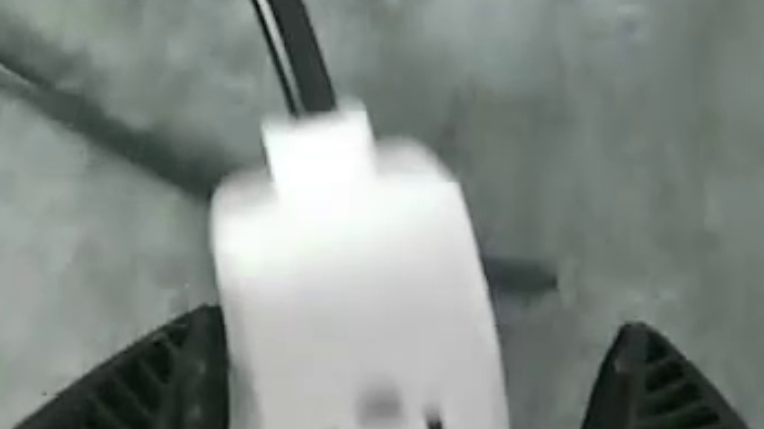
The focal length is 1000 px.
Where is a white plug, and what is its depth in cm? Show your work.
Pixel: (356, 305)
Edge pixels: (244, 380), (494, 330)
Size in pixels = √((494 - 244)² + (380 - 330)²) = 255 px
Physical size ≈ 2.8 cm
Depth = focal length × physical size / size in pixels = 1000 × 2.8 / 255 = 11.0 cm
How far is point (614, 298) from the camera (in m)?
0.142
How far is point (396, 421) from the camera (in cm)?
11.1
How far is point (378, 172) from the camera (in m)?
0.112
